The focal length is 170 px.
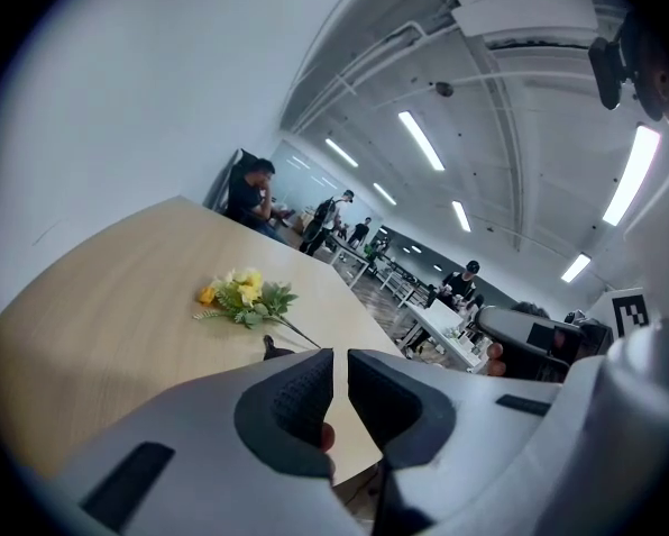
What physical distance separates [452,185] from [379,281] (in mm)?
3254

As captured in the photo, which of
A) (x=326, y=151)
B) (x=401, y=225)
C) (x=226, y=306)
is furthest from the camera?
(x=401, y=225)

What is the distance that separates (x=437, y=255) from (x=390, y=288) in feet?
5.466

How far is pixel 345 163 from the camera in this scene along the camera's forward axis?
4.470 meters

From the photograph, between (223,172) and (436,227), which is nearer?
(223,172)

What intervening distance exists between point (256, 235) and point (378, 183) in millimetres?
5250

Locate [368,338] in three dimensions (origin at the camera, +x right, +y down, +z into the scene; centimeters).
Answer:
(12.0, 25.1, 56.9)

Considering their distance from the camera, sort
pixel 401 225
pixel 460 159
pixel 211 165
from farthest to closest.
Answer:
pixel 401 225
pixel 460 159
pixel 211 165

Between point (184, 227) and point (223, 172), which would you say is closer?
point (184, 227)

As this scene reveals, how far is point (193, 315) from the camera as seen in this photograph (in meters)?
0.260

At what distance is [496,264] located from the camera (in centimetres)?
336.3

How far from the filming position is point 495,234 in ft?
11.333

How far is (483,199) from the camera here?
2.885m

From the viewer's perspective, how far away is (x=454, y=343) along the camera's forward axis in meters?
1.199

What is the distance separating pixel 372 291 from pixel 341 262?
1059 mm

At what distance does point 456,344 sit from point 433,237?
399.2cm

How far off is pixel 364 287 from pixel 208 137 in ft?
12.747

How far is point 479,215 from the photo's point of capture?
3.472m

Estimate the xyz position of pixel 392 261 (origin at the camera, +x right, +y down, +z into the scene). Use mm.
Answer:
(1738, -202, 4945)

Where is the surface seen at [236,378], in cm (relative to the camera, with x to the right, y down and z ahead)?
(-4.4, 4.9, 6.3)

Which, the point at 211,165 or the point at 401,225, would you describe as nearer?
the point at 211,165

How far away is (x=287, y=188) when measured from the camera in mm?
4264

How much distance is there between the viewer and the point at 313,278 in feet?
2.603
